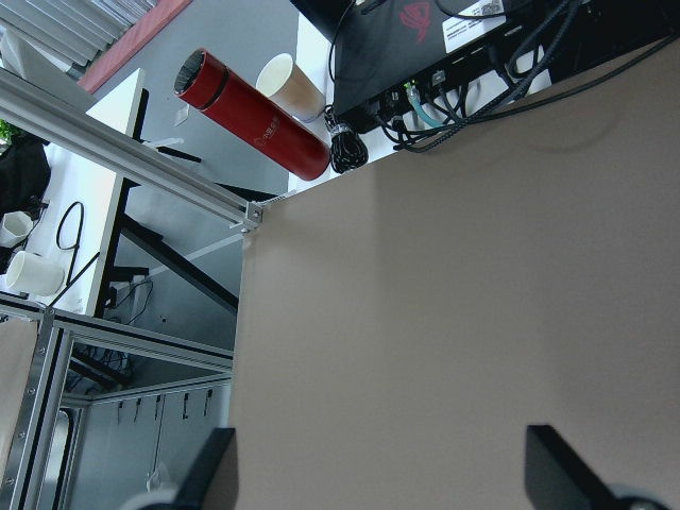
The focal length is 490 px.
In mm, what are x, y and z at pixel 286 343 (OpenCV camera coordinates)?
(-64, 102, 582)

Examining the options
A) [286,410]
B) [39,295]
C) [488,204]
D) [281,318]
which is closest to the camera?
[488,204]

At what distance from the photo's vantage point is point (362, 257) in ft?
1.812

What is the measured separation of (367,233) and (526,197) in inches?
7.19

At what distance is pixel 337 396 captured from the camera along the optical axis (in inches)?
19.86

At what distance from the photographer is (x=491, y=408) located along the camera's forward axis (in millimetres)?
392

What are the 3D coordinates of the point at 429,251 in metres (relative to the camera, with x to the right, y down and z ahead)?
(0.089, -0.006, 0.495)

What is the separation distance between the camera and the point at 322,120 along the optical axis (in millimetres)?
747

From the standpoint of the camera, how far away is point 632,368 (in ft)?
1.105

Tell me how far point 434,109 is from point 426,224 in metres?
0.165

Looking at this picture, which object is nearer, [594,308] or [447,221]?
[594,308]

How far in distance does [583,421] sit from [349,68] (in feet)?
1.687

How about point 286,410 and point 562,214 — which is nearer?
point 562,214

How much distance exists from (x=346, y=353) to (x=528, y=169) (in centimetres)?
25.3

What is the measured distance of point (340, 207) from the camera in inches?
24.09

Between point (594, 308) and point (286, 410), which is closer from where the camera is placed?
point (594, 308)

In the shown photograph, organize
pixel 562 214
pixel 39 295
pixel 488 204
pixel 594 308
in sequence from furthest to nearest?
pixel 39 295 → pixel 488 204 → pixel 562 214 → pixel 594 308

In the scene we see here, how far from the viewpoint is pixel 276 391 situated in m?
0.563

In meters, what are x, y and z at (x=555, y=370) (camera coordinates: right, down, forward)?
(0.161, 0.085, 0.370)

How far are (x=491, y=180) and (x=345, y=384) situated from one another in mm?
249

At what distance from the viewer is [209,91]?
1.913ft

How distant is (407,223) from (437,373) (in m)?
0.166

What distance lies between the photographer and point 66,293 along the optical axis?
44.95 inches
